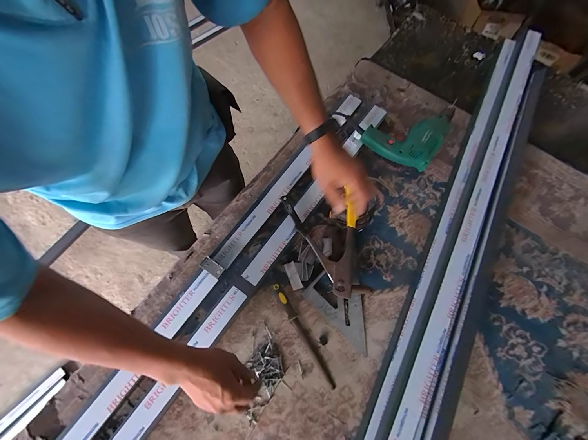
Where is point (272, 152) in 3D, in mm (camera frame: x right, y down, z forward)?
(-135, -429, 1576)

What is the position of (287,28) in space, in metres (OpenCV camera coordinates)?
(-0.011, -0.299, 0.389)

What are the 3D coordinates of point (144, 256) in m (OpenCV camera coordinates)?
(-0.788, 0.191, 1.315)

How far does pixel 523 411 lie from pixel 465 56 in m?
0.945

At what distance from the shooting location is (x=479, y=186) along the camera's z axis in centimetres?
57.9

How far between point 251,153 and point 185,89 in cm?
118.9

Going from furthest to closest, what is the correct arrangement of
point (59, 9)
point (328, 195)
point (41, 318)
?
1. point (328, 195)
2. point (41, 318)
3. point (59, 9)

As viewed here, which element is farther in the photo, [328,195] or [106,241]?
[106,241]

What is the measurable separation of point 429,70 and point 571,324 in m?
0.750

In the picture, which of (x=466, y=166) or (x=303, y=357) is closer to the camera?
(x=303, y=357)

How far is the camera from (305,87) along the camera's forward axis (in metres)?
0.417

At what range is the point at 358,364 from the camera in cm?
50.5

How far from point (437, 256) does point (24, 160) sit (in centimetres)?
65.5

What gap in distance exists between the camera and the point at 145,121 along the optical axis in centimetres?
29.7

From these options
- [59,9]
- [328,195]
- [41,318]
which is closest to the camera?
[59,9]

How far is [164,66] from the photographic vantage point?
0.258 m

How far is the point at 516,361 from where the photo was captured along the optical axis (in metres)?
0.516

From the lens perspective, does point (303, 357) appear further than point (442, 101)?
No

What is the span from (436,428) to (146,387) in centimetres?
54.0

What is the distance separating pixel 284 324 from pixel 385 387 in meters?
0.224

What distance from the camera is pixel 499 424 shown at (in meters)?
0.483

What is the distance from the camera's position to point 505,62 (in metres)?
0.752

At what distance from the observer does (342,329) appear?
52.5 cm
